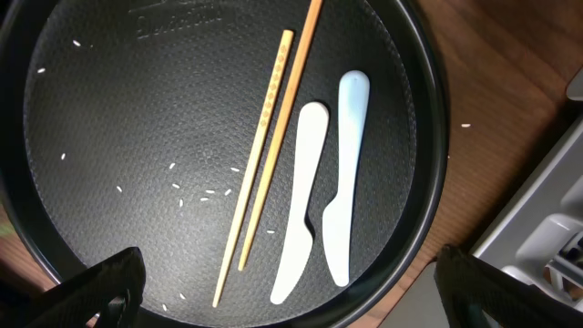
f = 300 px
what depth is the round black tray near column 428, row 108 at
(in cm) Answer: About 21.1 cm.
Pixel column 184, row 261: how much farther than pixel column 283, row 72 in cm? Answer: About 3.7 cm.
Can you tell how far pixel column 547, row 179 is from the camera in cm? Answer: About 19.2 cm.
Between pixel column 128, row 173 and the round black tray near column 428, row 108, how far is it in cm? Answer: About 24.5 cm.
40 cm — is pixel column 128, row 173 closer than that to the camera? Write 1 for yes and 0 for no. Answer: 1
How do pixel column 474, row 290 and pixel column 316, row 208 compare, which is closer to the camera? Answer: Pixel column 474, row 290.
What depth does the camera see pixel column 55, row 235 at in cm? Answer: About 26.8 cm.
